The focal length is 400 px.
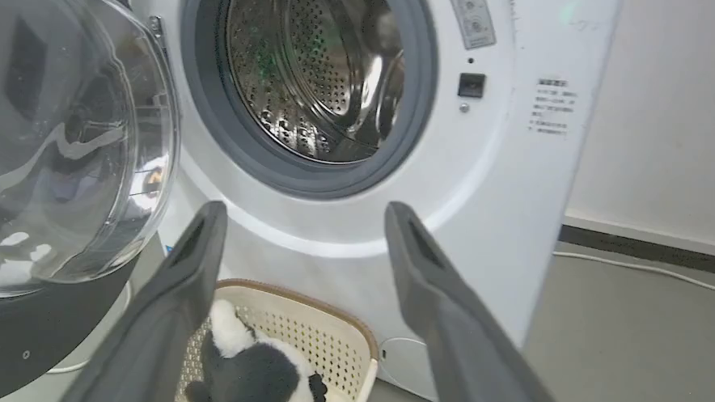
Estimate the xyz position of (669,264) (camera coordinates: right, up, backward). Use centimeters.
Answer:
(64.1, -13.0, -91.2)

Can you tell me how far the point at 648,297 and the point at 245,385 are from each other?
775 millimetres

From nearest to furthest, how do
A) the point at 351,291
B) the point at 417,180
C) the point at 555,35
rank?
the point at 555,35 → the point at 417,180 → the point at 351,291

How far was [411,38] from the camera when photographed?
0.381 m

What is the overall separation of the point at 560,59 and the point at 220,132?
1.343 feet

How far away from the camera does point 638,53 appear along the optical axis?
0.761 metres

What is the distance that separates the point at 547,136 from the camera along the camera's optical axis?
0.364 metres

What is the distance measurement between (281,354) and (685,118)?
81.3 centimetres

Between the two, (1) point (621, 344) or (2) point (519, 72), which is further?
(1) point (621, 344)

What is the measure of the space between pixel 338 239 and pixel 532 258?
228 millimetres

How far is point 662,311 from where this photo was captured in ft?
2.654

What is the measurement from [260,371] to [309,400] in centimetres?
7.4

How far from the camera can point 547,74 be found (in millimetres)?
342

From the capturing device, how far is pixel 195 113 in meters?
0.547

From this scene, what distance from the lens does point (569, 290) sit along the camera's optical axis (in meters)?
0.855

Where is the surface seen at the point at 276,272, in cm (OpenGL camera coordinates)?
(-12.5, -10.9, -60.6)

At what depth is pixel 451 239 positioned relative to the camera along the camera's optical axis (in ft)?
1.475

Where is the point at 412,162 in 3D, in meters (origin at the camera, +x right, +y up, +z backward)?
(0.058, 0.042, -0.449)

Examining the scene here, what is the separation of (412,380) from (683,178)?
658 millimetres

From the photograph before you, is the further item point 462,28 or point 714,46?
point 714,46

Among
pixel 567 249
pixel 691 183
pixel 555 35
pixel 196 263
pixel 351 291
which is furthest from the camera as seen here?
pixel 567 249

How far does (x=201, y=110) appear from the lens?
536 mm

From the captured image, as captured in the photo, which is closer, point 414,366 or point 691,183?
point 414,366
